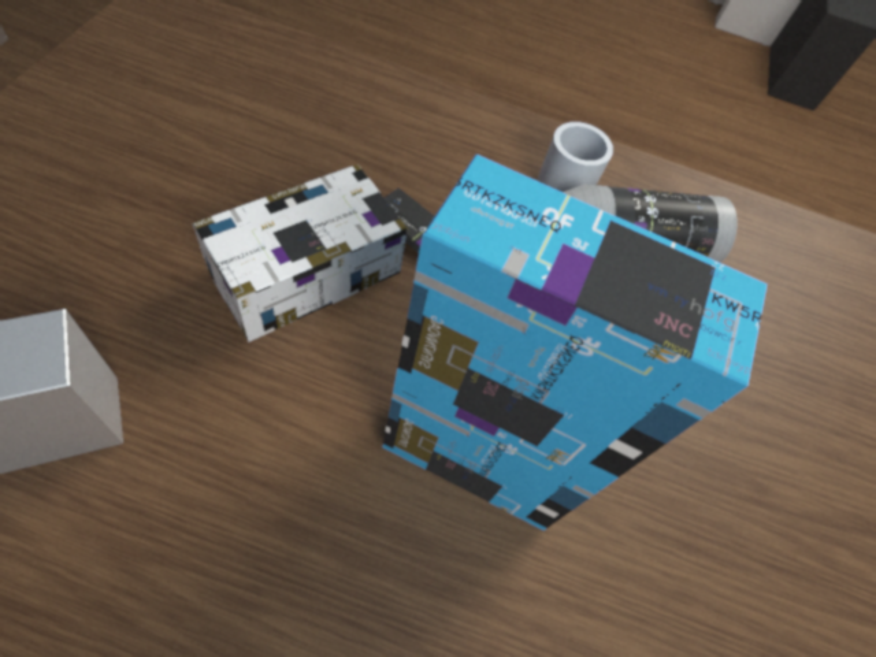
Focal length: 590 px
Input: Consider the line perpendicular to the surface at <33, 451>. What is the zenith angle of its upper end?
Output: 90 degrees
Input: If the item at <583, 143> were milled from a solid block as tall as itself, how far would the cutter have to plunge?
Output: 0.048 m
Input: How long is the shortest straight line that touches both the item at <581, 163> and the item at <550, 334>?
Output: 0.209 m
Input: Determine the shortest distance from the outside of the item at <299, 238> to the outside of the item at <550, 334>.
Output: 0.086 m
